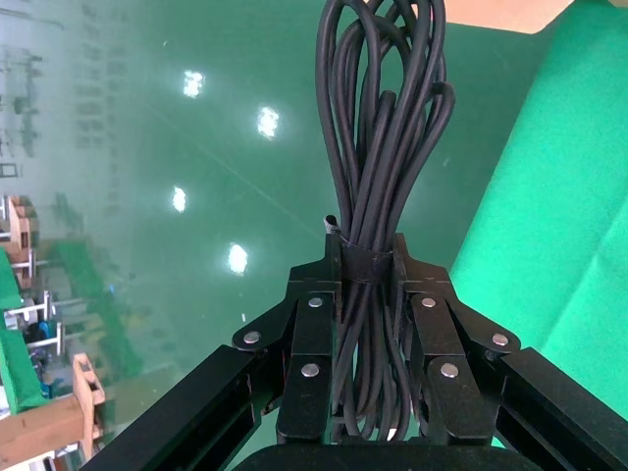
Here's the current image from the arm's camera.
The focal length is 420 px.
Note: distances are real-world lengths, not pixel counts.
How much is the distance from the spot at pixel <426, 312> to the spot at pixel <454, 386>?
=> approx. 1.1 in
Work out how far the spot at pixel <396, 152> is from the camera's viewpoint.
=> approx. 5.4 in
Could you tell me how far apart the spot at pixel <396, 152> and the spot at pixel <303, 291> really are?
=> approx. 2.2 in
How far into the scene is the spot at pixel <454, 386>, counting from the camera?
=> approx. 3.5 in
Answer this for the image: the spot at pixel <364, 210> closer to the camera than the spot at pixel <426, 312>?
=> nope
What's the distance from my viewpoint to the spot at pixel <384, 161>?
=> approx. 5.4 in
